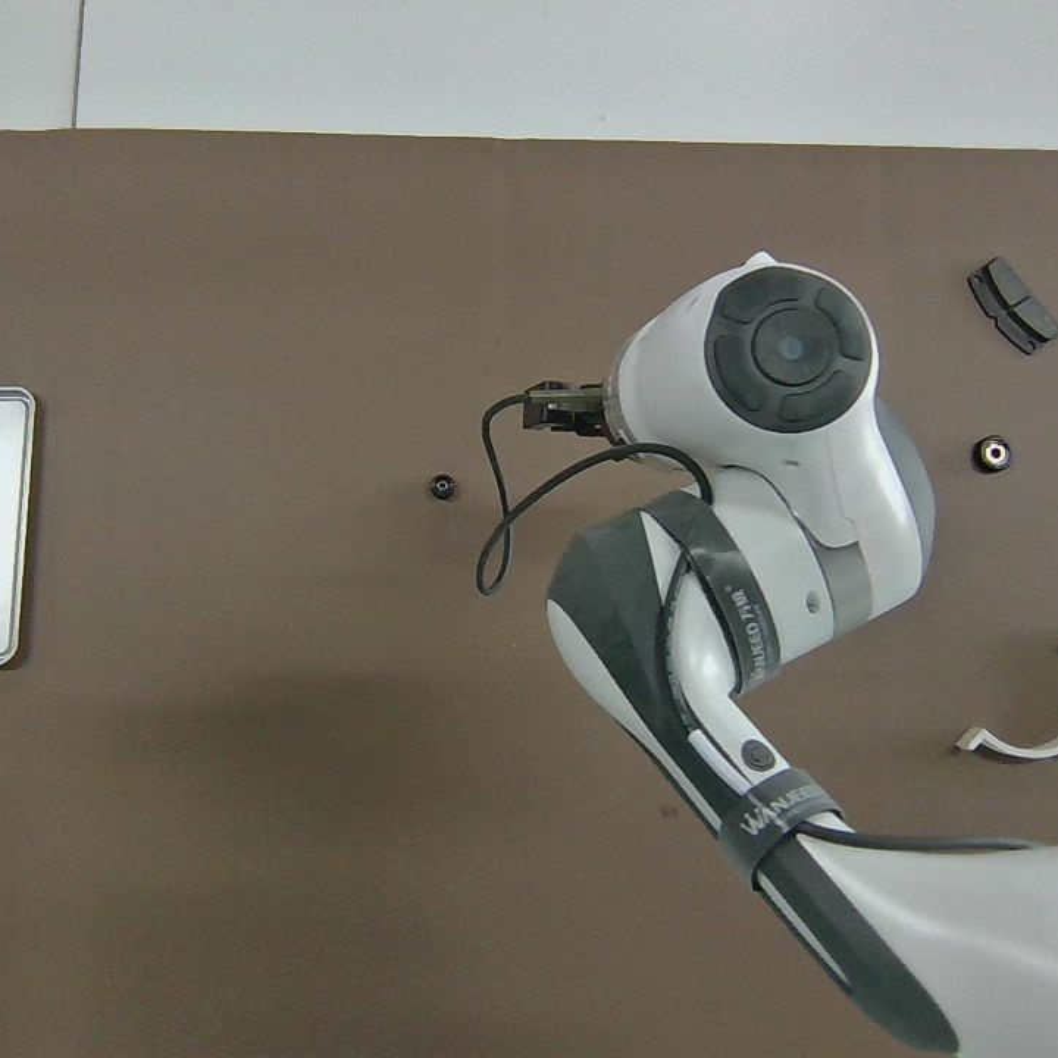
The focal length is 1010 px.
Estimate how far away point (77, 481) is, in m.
0.89
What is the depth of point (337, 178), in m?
0.93
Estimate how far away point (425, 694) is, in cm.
86.1
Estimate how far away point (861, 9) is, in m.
0.96
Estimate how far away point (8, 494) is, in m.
0.87
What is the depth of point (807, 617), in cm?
46.4
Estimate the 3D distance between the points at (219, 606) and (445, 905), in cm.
31.7
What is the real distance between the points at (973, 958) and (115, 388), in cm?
78.7
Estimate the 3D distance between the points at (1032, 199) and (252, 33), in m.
0.74
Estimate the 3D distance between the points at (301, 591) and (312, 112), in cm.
44.6
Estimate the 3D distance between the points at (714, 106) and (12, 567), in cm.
75.4
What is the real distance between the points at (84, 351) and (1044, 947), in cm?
83.4
